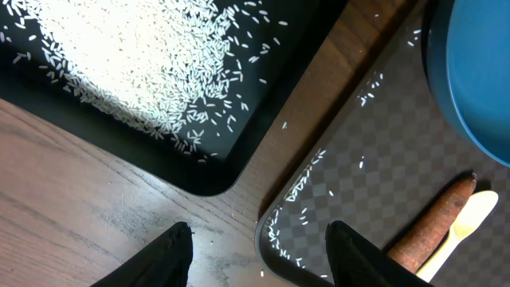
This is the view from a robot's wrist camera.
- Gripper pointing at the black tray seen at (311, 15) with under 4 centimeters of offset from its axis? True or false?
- false
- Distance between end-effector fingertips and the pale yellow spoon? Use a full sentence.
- Measured from the fingertips, the pale yellow spoon is 25.3 centimeters away.
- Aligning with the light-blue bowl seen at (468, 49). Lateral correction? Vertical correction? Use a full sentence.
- For the TCP to aim directly at the light-blue bowl, the required in-plane correction is 17.5 centimeters right and 5.0 centimeters up.
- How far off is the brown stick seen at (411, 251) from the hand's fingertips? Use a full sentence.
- The brown stick lies roughly 20.5 centimeters from the fingertips.
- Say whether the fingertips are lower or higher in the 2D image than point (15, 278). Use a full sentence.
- The fingertips are higher in the 2D image.
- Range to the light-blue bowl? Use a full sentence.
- The distance from the camera to the light-blue bowl is 21.2 centimeters.
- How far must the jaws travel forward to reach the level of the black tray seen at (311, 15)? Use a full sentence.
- The forward offset of the black tray seen at (311, 15) from the gripper's fingertips along the gripper's pointing direction is 15.0 centimeters.
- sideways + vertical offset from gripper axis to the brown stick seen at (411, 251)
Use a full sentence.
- The in-plane displacement from the gripper axis to the brown stick seen at (411, 251) amounts to 14.0 centimeters right and 11.6 centimeters down.
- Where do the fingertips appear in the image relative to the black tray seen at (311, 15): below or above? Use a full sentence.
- In the image, the fingertips are below the black tray seen at (311, 15).
